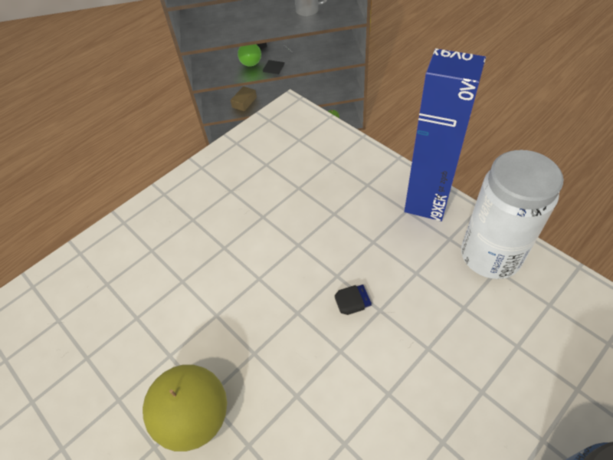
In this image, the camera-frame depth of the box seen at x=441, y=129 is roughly 44.1 cm.
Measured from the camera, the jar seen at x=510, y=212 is 40.8 cm away.
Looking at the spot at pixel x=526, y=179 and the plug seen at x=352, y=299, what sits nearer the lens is the spot at pixel x=526, y=179.
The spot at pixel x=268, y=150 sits 62.6 cm from the camera.
